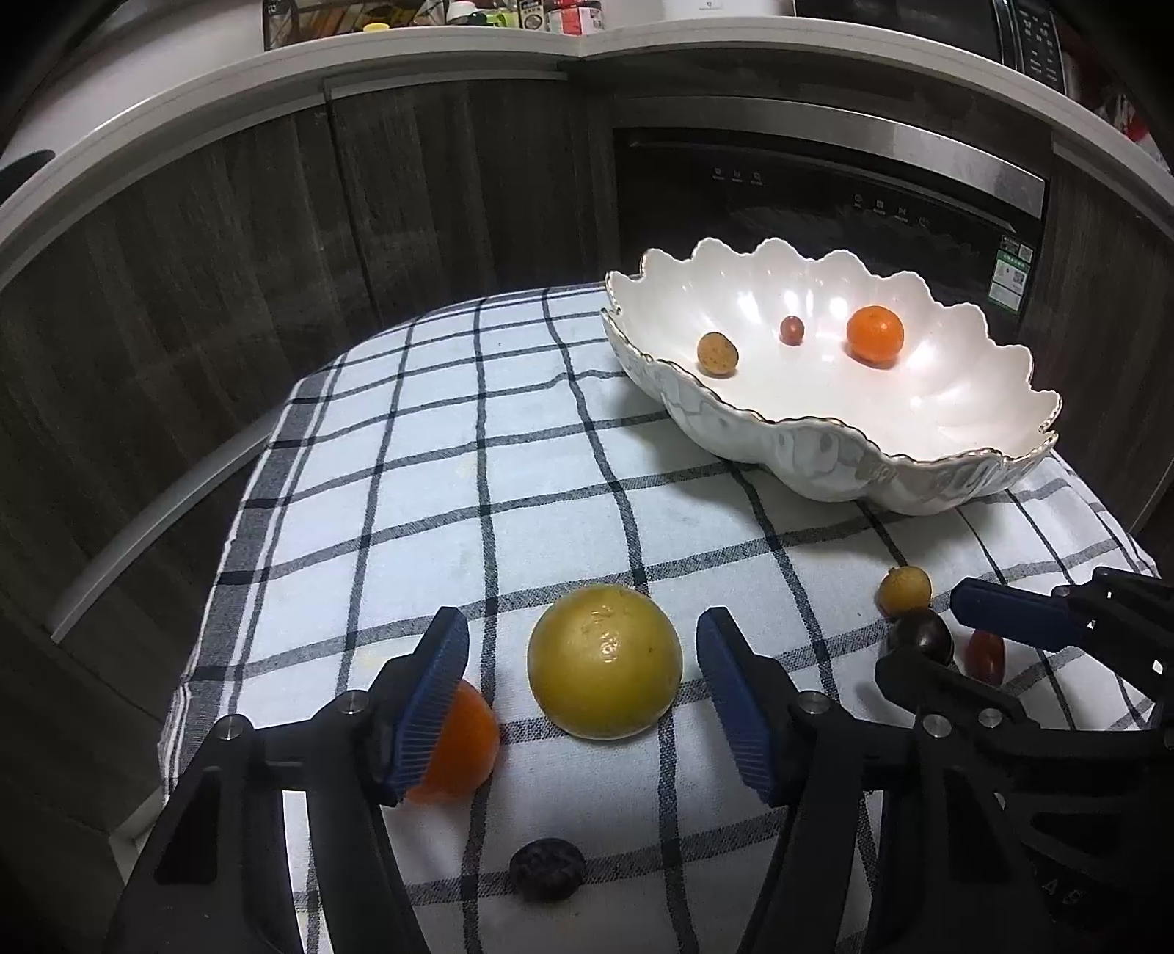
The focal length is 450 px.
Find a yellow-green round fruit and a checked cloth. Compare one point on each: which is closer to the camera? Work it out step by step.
Yellow-green round fruit: pixel (605, 650), depth ≈ 11.5 cm
Checked cloth: pixel (478, 459), depth ≈ 23.8 cm
Depths: 11.5 < 23.8
Closer to the camera: yellow-green round fruit
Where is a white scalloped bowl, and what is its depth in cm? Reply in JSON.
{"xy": [931, 432], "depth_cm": 21.5}
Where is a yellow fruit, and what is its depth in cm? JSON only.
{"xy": [902, 591], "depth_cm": 13.9}
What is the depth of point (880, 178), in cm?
32.8
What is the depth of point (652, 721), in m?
0.122
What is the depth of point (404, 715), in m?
0.069
